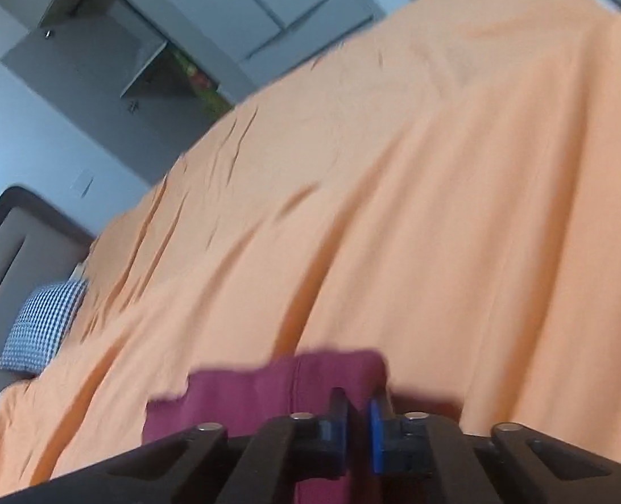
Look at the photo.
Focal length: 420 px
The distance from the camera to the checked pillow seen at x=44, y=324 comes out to 144 centimetres.
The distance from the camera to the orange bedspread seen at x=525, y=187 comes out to 20 centimetres.
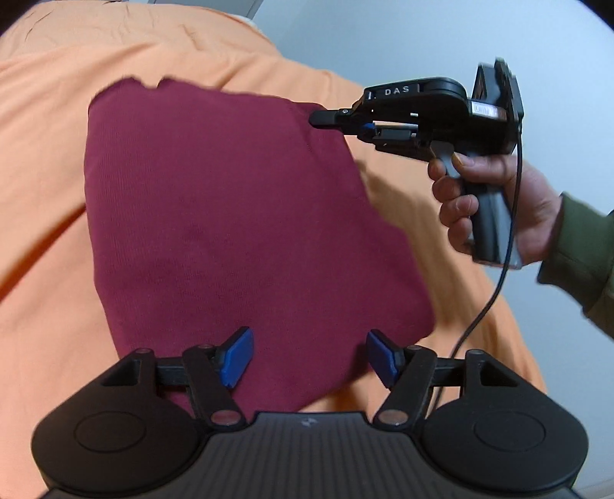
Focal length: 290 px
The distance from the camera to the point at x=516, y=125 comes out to 15 centimetres.
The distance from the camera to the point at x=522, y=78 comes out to 69 centimetres.
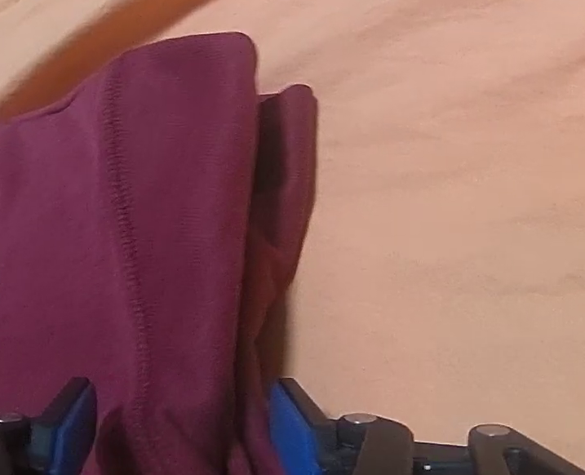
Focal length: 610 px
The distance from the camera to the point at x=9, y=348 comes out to 19 centimetres.
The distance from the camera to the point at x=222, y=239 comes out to 18 centimetres.
